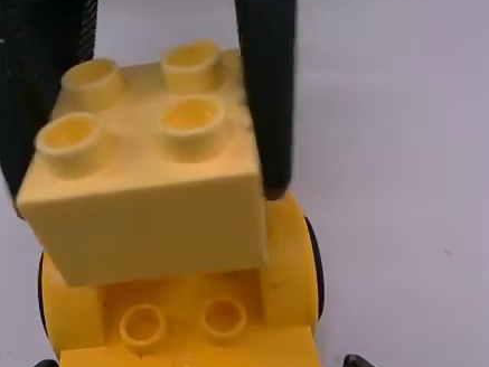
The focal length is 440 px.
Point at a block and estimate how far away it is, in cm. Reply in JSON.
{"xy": [142, 188], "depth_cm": 5.8}
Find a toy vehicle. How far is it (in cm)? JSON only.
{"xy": [181, 295], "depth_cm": 9.1}
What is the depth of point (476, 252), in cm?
11.7
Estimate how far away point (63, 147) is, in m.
0.062
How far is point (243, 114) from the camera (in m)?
0.065
